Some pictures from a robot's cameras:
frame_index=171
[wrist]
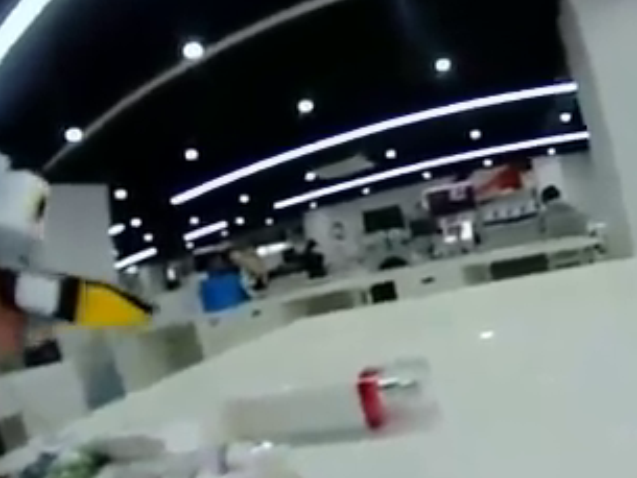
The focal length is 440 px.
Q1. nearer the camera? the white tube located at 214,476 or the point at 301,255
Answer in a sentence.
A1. That's the white tube located at 214,476.

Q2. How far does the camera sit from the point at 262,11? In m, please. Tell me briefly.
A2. Around 2.84 m.

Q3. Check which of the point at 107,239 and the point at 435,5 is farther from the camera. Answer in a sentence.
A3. The point at 107,239 is deeper.

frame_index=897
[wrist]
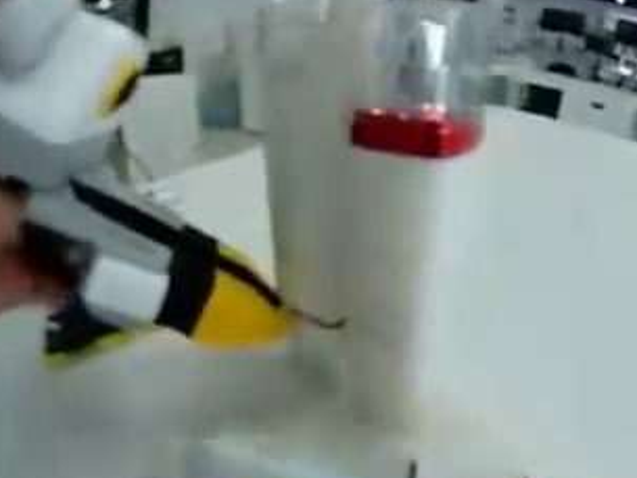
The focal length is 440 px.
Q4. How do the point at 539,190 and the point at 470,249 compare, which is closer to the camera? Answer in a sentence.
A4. I'd say the point at 470,249.

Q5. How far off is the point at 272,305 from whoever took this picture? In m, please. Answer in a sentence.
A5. I'd estimate 0.20 m.

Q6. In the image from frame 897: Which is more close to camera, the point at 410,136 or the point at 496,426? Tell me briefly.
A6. The point at 410,136, it seems.

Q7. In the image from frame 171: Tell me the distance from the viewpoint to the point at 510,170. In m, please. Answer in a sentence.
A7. The camera is 4.30 m from the point at 510,170.

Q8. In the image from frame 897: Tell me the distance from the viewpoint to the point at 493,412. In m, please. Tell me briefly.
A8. Close to 0.18 m.

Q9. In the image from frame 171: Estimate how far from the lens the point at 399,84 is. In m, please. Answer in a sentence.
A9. Its depth is about 4.31 m.

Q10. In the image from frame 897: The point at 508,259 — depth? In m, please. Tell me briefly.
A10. 0.30 m, roughly.

